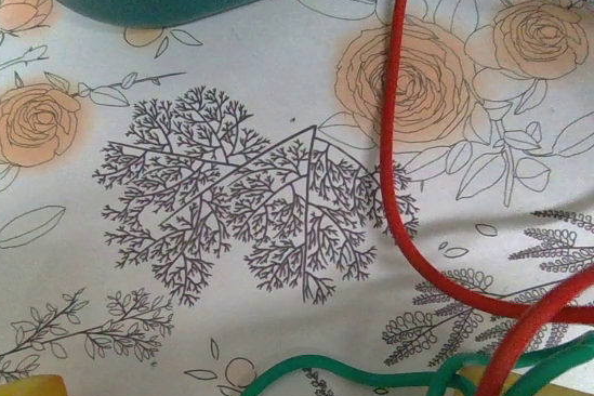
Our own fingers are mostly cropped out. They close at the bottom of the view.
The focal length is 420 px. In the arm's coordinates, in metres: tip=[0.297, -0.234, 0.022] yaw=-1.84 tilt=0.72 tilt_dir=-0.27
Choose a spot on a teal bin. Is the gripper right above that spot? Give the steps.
Teal bin: pixel (129, 2)
Spot straight below the gripper: (259, 390)
Offset right in the image ≈ -0.032 m
Offset up in the image ≈ 0.096 m
Image right, in the arm's axes = (cos(yaw), sin(yaw)) = (cos(-1.84), sin(-1.84)) = (-0.266, -0.964)
Image up, in the arm's axes = (-sin(yaw), cos(yaw)) = (0.964, -0.266)
Move = offset right × image right + offset up × image up = -0.032 × (-0.266, -0.964) + 0.096 × (0.964, -0.266) = (0.101, 0.005) m
New position = tip + move = (0.297, -0.234) + (0.101, 0.005) = (0.398, -0.229) m
Length of the move = √(0.101² + 0.005²) = 0.101 m
Lined up (within 0.02 m)? 0.101 ≥ 0.02, so no
